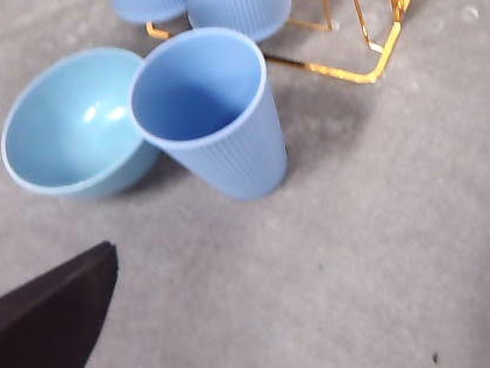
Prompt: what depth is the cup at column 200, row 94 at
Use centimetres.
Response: The cup at column 200, row 94 sits about 34.6 cm away.

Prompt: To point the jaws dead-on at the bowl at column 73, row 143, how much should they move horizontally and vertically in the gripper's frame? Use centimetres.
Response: The gripper should go 18.4 cm to the left and 8.6 cm down.

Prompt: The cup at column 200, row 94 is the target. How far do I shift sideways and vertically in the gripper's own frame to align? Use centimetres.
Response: In the gripper's own frame, pointing the fingers straight at the cup at column 200, row 94 calls for a shift of 7.2 cm to the left and 3.1 cm down.

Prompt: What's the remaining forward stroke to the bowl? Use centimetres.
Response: About 27.6 cm.

